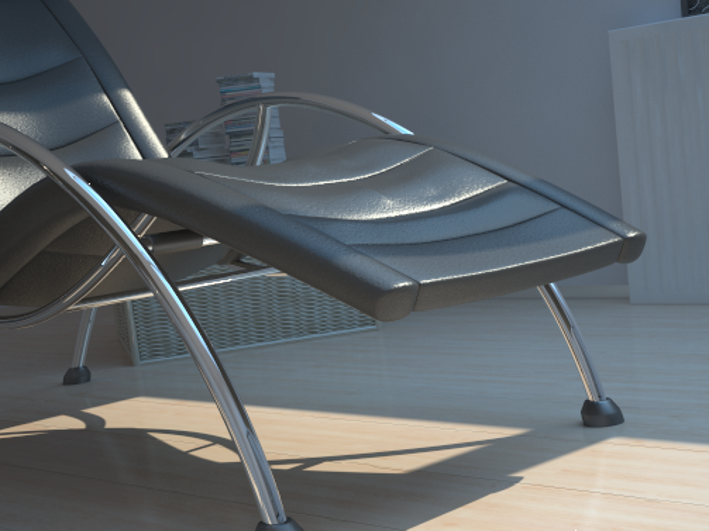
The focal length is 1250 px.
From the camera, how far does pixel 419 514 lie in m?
1.76

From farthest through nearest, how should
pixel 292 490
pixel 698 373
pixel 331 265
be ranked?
pixel 698 373
pixel 292 490
pixel 331 265

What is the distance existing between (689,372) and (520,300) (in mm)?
1547

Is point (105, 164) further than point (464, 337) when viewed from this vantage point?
No

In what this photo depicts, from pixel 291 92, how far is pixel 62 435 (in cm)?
87

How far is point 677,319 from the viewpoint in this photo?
3.30 metres

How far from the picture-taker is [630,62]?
11.8 ft

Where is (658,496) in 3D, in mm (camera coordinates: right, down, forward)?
(425, 322, 1704)

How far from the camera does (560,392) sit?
2514 millimetres

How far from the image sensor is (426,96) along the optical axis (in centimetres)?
433

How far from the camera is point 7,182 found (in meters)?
2.66

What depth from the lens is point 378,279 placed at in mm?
1598

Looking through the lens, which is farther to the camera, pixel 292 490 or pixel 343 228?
pixel 292 490

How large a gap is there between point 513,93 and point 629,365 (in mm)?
1549

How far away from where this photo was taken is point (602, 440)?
2069mm

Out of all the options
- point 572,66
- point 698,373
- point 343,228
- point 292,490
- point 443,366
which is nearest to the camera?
point 343,228

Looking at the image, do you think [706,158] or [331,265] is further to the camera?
[706,158]

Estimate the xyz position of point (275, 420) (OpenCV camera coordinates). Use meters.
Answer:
(-0.16, 0.32, 2.58)

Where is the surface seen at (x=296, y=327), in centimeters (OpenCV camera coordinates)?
(-17, 19, 372)

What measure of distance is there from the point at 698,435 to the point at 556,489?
13.7 inches

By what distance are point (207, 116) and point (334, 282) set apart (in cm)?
131

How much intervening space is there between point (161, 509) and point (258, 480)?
0.37 metres

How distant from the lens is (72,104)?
2.88 meters
